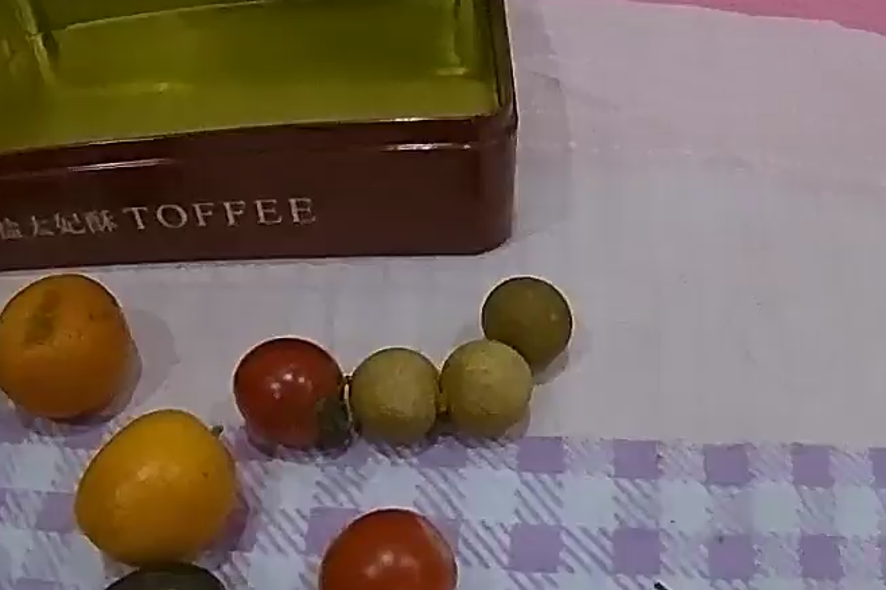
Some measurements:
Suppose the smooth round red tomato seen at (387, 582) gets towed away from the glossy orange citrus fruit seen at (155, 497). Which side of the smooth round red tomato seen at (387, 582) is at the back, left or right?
left

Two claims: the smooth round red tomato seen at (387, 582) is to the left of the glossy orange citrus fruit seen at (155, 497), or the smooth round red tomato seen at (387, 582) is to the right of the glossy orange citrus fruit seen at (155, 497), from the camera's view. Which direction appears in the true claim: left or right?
right

